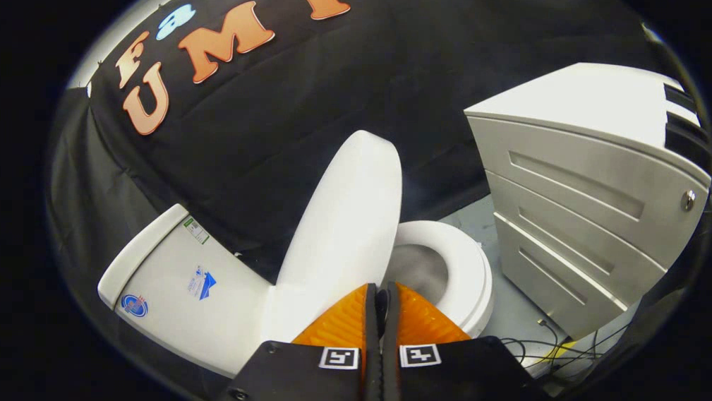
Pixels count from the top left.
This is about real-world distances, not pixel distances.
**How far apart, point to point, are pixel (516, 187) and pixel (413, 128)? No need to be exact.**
0.77 m

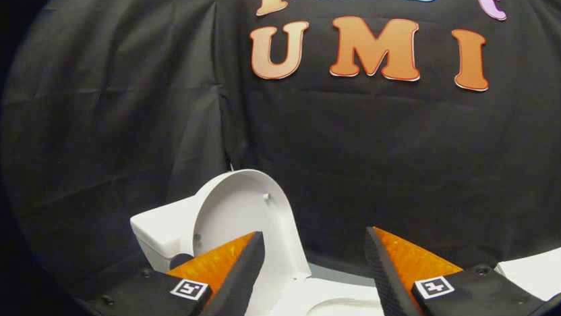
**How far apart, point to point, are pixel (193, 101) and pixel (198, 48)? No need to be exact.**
0.38 m

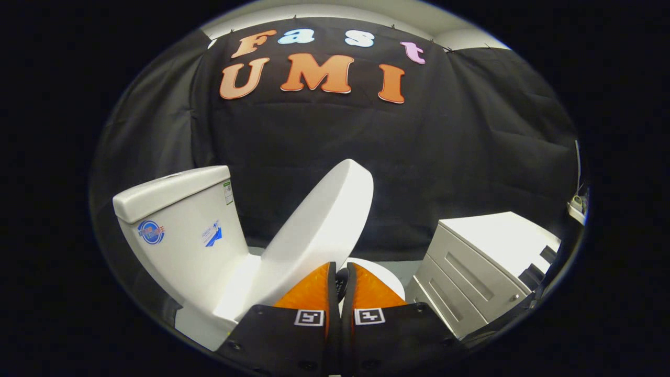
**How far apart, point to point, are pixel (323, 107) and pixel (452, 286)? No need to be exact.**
1.13 m

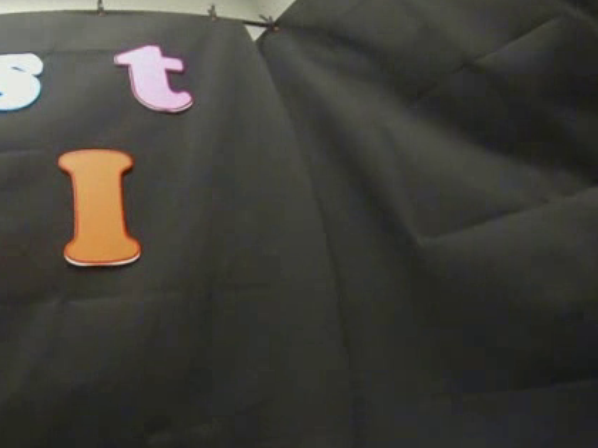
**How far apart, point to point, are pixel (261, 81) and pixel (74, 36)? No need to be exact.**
0.60 m

